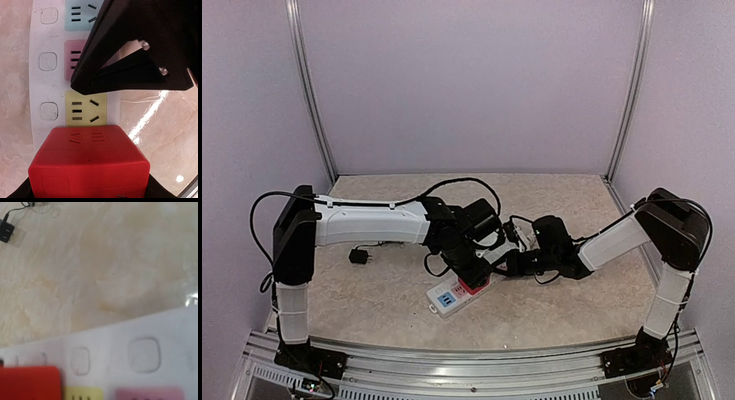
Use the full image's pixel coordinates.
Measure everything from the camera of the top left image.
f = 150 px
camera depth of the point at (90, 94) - 5 inches
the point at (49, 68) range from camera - 4 inches
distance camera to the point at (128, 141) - 3 inches
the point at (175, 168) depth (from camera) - 6 inches
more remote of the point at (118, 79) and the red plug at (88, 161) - The point at (118, 79)
